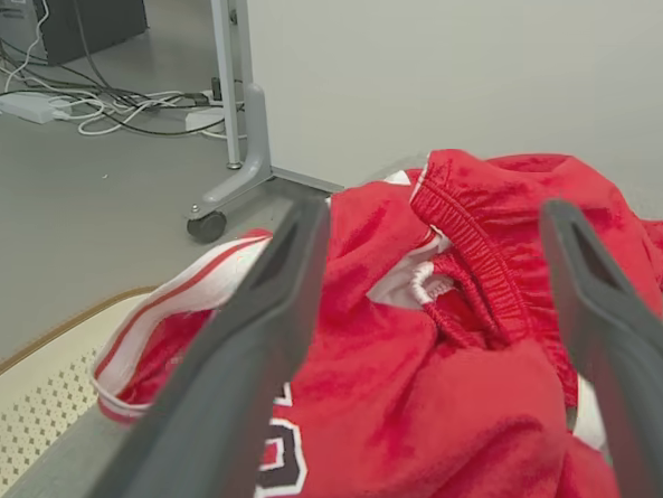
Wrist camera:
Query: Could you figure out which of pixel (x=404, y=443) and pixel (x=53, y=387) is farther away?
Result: Pixel (x=53, y=387).
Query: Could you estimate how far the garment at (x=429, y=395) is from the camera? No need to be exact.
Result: About 0.19 meters.
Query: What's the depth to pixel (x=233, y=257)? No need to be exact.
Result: About 0.26 meters.
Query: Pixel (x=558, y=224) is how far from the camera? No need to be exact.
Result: About 0.09 meters.
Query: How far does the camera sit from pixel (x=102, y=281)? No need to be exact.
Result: About 0.99 meters.
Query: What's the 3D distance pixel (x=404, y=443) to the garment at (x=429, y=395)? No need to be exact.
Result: About 0.02 meters.
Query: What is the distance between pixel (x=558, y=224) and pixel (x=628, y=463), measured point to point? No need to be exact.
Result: About 0.04 meters.
